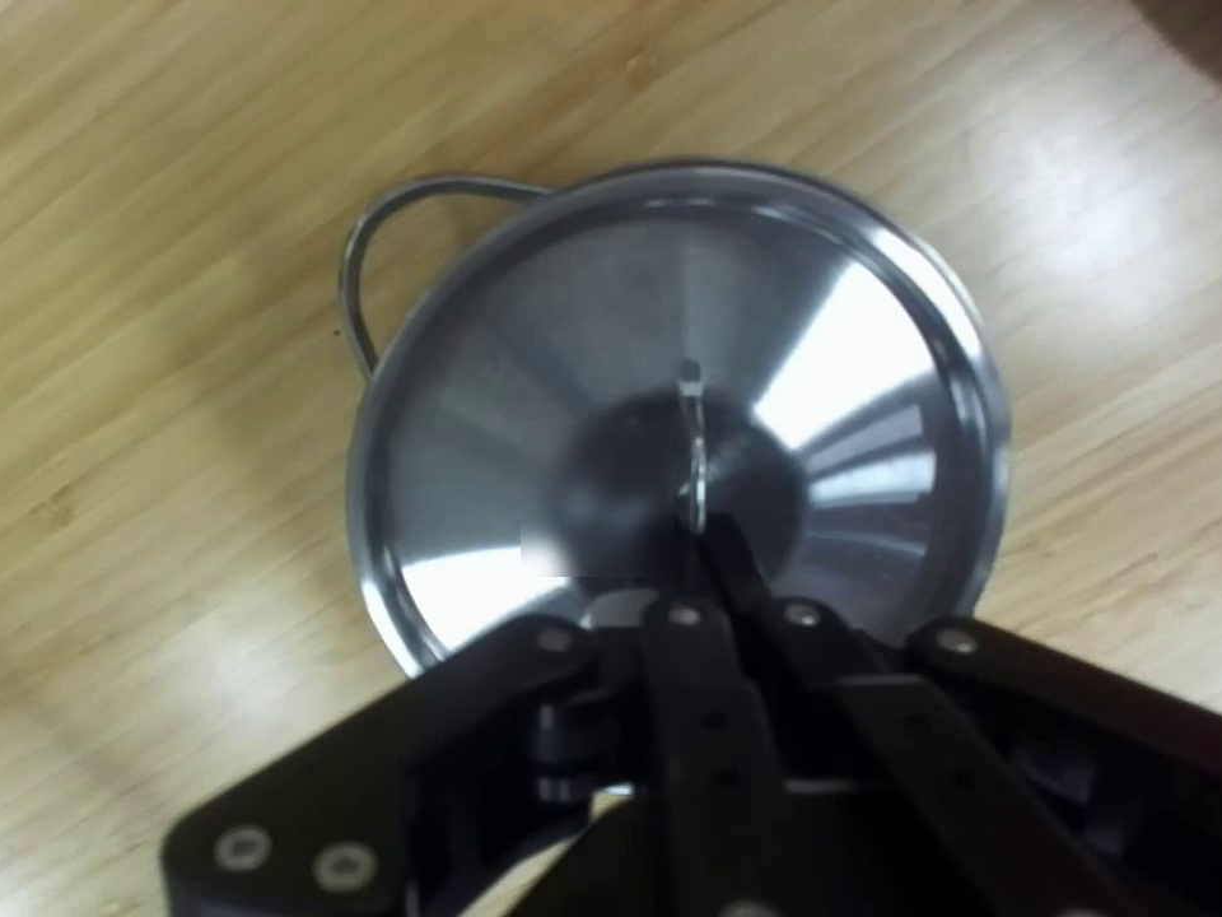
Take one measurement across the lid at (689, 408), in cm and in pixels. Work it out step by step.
True size ≈ 11.4 cm
Opposite edges: (355, 430), (1001, 388)
Size in pixels = √((1001 − 355)² + (430 − 388)²) = 647 px
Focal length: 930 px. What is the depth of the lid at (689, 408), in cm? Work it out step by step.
Distance from the camera = focal length × true size / size in pixels = 930 × 11.4 / 647 = 16.4 cm
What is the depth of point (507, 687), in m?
0.110
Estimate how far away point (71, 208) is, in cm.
21.6
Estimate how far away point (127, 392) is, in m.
0.227
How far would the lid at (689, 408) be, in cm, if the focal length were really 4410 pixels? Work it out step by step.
Distance from the camera = focal length × true size / size in pixels = 4410 × 11.4 / 647 = 77.7 cm
